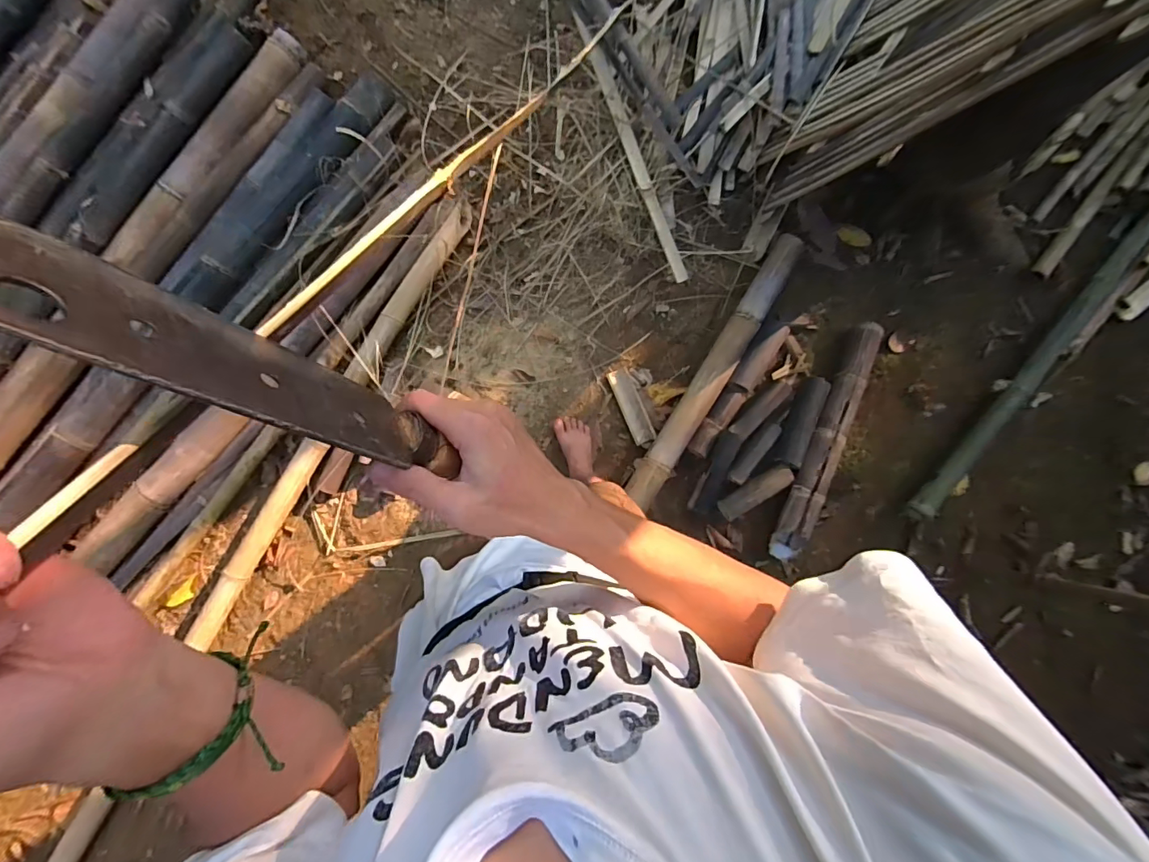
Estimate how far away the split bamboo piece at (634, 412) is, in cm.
150.6
